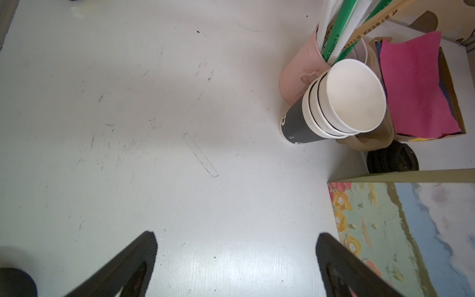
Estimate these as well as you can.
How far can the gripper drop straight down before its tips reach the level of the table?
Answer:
19.0 cm
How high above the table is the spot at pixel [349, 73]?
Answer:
13.6 cm
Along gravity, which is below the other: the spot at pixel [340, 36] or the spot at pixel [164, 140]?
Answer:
the spot at pixel [164, 140]
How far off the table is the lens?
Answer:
29.0 cm
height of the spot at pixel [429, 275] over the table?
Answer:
13.7 cm
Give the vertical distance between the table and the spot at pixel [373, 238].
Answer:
8.0 cm
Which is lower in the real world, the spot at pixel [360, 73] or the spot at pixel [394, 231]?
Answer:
the spot at pixel [394, 231]
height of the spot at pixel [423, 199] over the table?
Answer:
14.9 cm
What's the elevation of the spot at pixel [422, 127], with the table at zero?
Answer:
5.2 cm
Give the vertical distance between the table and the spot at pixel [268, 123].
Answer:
0.0 cm
